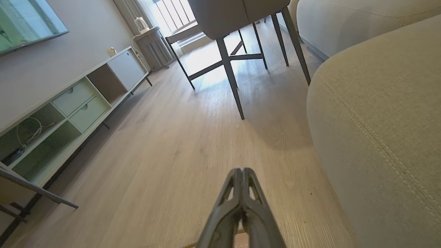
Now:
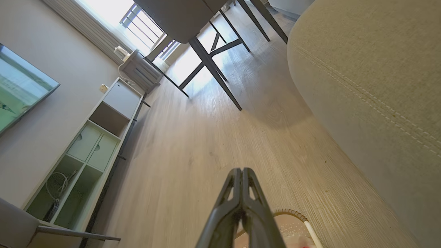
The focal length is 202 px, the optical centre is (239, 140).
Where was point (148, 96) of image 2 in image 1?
[153, 75]
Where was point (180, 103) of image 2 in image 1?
[184, 92]
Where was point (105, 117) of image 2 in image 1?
[103, 80]
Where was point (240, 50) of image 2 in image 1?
[258, 64]
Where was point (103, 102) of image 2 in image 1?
[106, 64]
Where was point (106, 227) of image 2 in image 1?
[66, 190]
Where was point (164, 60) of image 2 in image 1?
[181, 47]
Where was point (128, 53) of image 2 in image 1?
[148, 27]
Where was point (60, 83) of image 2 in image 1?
[69, 30]
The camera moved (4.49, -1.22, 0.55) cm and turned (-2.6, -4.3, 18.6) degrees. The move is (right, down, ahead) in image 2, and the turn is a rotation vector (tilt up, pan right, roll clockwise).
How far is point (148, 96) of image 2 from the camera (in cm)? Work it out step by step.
Match in image 1: (153, 75)
Lens distortion: small
With the camera's turn undone = (153, 75) rotated by (2.6, 4.3, -18.6) degrees = (152, 95)
Parallax in x = 152 − 148 = 4 px, too small to triangulate
Estimated depth ≈ 331.2 cm
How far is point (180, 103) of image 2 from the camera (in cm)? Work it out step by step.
Match in image 1: (184, 92)
Lens distortion: small
With the camera's turn undone = (184, 92) rotated by (2.6, 4.3, -18.6) degrees = (186, 101)
Parallax in x = 186 − 180 = 6 px, too small to triangulate
Estimated depth ≈ 193.2 cm
